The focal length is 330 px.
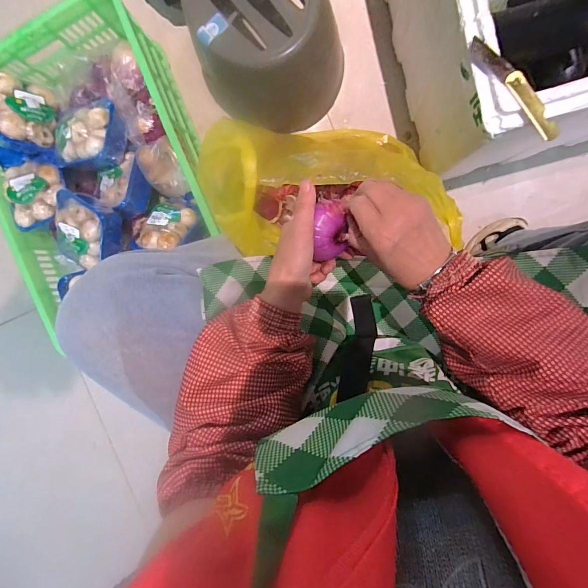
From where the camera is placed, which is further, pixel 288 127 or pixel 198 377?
pixel 288 127

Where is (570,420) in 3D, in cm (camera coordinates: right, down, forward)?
(22.6, 10.3, 26.9)

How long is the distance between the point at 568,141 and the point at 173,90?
804mm

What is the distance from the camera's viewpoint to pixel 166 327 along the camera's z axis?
13.62 inches

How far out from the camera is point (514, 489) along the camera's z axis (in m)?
0.150

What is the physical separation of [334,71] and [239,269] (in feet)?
1.630

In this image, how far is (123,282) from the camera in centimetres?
33.4

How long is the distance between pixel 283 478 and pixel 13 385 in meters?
1.028

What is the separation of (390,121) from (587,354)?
585 mm

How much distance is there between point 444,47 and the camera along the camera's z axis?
17.64 inches

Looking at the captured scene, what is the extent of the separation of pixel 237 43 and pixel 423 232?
460 millimetres

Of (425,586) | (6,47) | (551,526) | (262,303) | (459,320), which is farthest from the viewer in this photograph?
(6,47)

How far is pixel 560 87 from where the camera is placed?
37.7 centimetres

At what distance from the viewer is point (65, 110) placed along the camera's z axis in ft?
2.196

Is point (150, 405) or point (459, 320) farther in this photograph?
point (150, 405)

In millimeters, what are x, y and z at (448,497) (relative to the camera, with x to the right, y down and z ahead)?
(91, 120, 193)

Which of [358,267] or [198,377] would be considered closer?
[198,377]

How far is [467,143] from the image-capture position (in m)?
0.456

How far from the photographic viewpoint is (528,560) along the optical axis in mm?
134

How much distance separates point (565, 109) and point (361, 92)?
414 mm

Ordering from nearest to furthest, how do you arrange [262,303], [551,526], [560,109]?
[551,526]
[262,303]
[560,109]

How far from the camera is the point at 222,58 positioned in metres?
0.545

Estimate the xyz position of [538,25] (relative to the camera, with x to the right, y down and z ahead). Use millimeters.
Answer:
(331, -362, 445)
